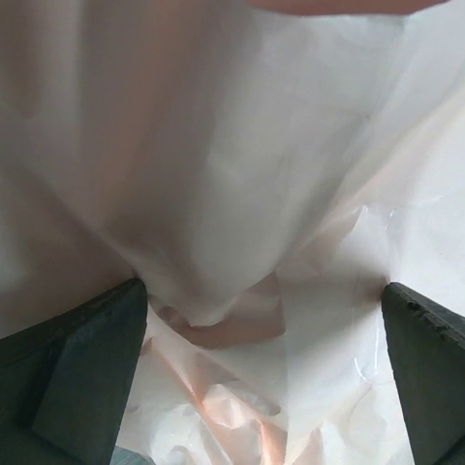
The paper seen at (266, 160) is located 2 in from the end effector's fingertips.
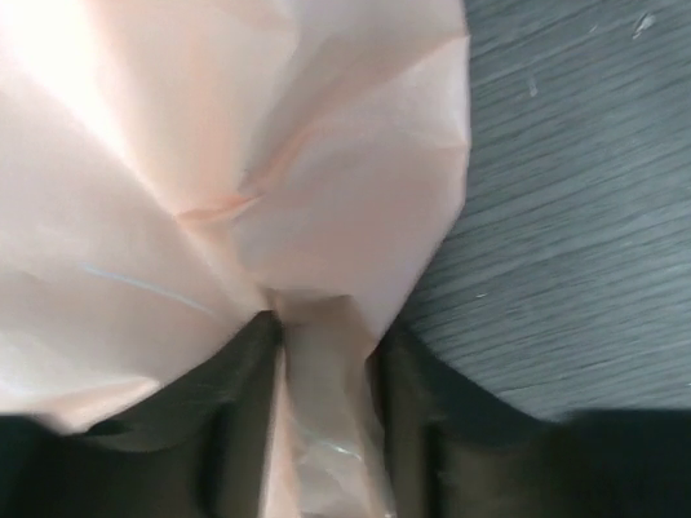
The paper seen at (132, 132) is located 3 in from the end effector's fingertips.
